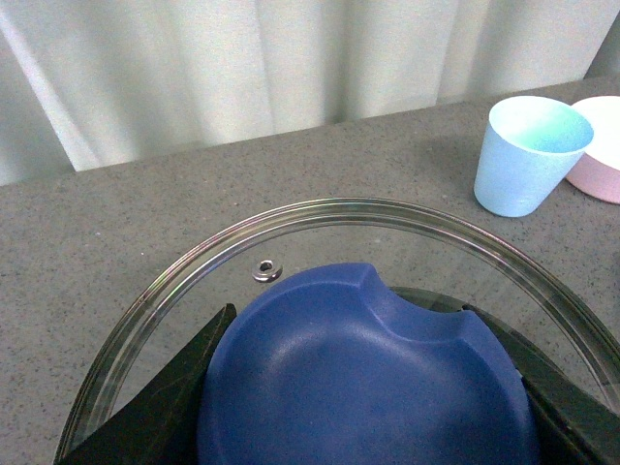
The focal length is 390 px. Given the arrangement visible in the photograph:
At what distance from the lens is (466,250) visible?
0.14m

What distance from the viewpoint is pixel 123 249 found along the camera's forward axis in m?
0.34

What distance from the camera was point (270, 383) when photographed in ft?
0.25

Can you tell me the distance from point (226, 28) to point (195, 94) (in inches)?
3.35

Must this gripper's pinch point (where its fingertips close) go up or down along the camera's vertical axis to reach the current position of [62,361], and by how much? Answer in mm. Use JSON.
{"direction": "down", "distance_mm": 66}

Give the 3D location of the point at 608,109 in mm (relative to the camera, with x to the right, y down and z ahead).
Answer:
(308, -132, 393)

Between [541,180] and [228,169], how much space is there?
28.8 cm

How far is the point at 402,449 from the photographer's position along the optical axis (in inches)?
2.81

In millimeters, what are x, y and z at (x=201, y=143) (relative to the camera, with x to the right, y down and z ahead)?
(-124, -109, 445)

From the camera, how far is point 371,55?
1.325 ft

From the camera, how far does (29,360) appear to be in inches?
10.80

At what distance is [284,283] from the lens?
0.08 meters

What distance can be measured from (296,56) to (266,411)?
14.52 inches

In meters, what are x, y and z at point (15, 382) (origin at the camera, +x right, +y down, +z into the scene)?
(-0.203, 0.099, 0.265)

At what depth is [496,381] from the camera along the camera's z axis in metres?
0.07

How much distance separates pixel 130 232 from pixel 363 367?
32.6 cm

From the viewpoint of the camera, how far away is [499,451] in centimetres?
6.5

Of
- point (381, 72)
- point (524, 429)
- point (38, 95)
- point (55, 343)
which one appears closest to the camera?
point (524, 429)

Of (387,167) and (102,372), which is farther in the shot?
(387,167)

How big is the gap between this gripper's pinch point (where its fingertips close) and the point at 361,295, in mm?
24

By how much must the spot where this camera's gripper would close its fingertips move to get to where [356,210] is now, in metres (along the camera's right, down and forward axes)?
(0.010, -0.032, 0.053)

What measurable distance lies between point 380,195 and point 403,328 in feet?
0.99

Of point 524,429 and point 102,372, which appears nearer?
point 524,429

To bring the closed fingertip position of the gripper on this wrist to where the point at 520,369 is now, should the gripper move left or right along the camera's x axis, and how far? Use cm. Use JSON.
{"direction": "right", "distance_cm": 3.2}

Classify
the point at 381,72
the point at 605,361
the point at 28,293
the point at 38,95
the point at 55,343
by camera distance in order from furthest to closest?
the point at 381,72 > the point at 38,95 > the point at 28,293 > the point at 55,343 > the point at 605,361

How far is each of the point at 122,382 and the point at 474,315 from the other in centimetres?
10.4

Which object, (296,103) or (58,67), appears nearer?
(58,67)
